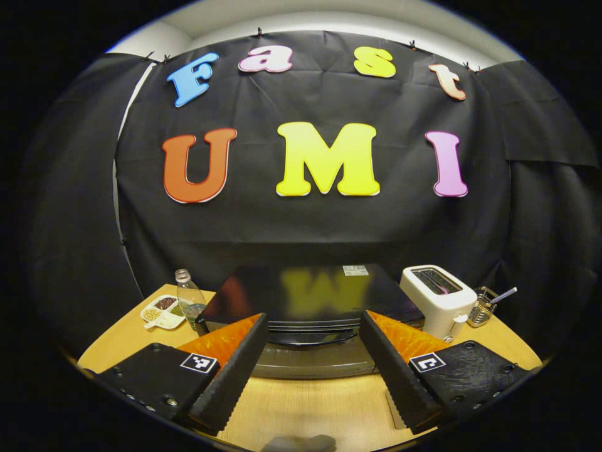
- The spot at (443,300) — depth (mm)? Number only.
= 286
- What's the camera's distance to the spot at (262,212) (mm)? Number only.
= 660
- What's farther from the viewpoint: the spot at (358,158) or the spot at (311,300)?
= spot at (358,158)
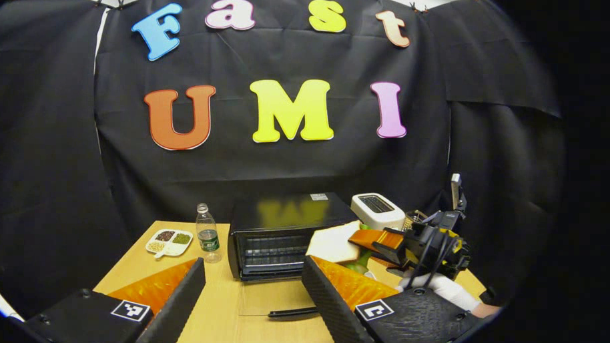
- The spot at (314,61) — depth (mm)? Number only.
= 839
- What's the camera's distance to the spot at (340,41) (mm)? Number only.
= 835
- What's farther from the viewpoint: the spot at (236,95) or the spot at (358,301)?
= spot at (236,95)
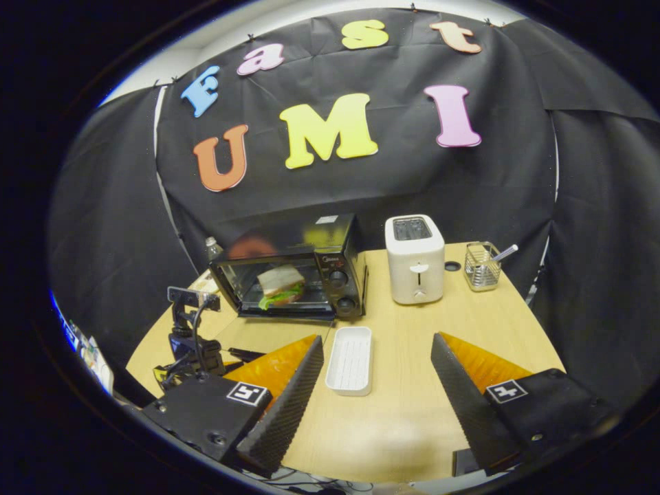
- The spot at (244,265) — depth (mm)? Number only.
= 547
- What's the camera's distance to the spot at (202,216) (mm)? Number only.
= 1023
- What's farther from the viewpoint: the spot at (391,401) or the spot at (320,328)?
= spot at (320,328)
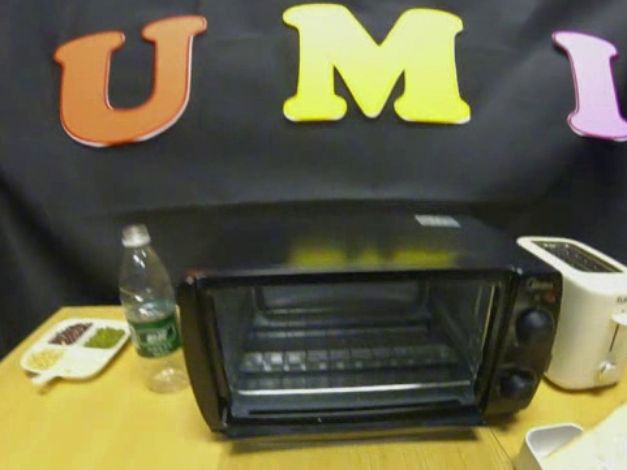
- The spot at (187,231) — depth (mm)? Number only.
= 782
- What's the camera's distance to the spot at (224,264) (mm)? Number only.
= 362
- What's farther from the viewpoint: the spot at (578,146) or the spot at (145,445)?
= spot at (578,146)
